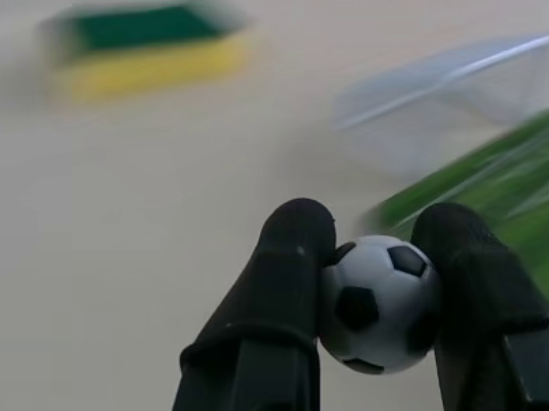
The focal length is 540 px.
Query: Compare the depth of pixel 251,342 and pixel 499,134; which is closer to the camera? Format: JSON
Result: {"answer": "pixel 251,342"}
Query: Pixel 356,287 or pixel 497,169, farther from camera? Format: JSON
Result: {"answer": "pixel 497,169"}
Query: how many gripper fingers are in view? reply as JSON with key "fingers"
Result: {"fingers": 2}
Query: I want to know how far the soccer ball at 378,302 is from pixel 417,344. In metres, please. Format: JSON
Result: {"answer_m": 0.009}
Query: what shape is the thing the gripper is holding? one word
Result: Sphere
Query: From this vantage point, how far off is the soccer ball at 378,302 (metres)? Format: JSON
Result: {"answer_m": 0.077}
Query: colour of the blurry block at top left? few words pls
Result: dark green and yellow
